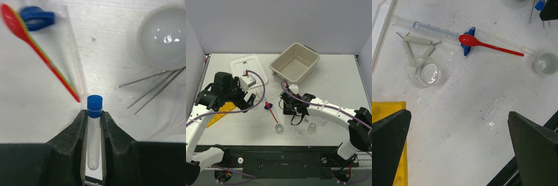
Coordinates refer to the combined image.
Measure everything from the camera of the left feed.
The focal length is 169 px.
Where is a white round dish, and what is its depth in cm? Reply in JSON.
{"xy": [171, 37], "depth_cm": 17.7}
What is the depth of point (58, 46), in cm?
22.6
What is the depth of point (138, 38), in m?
0.18
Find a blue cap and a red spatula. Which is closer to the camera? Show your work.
Blue cap: at (94, 105), depth ≈ 13.4 cm
Red spatula: at (38, 50), depth ≈ 19.4 cm
Comparison: 13.4 < 19.4
Closer to the camera: blue cap
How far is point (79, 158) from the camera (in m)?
0.07
